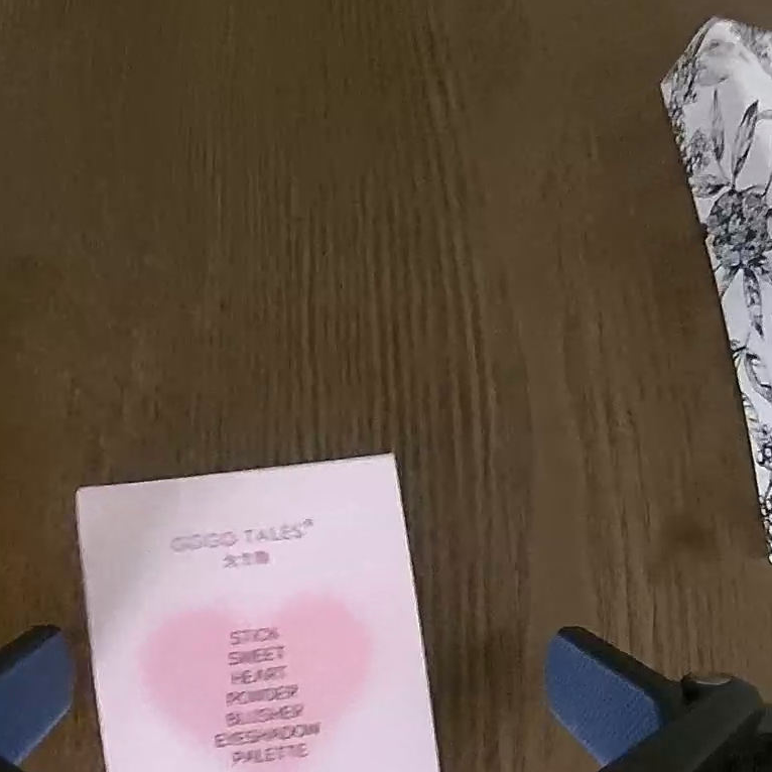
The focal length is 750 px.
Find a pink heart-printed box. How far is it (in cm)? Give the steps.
Location: (251, 605)
Edge pixels: (94, 679), (421, 643)
Apparent size = √((421 − 94)² + (679 − 643)²) = 329 px
Real size ≈ 7.2 cm
Distance from the camera = focal length × real size / apparent size = 750 × 7.2 / 329 = 16.4 cm
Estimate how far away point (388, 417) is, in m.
0.176
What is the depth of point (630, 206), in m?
0.197
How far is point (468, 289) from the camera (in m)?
0.186
